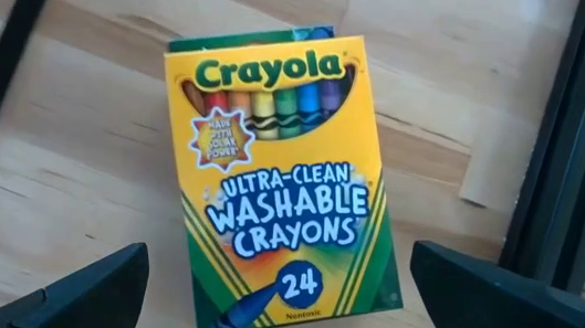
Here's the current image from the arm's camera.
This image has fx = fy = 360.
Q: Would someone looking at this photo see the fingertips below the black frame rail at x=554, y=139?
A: yes
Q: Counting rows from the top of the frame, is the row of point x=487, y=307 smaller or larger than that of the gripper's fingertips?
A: larger
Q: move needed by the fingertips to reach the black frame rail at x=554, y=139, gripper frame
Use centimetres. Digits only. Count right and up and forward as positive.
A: 12.3, 2.4, 6.1
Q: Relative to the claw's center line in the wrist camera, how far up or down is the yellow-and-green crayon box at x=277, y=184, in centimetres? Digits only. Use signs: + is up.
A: 1.6
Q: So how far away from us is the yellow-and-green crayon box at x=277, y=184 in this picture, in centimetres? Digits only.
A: 12.4
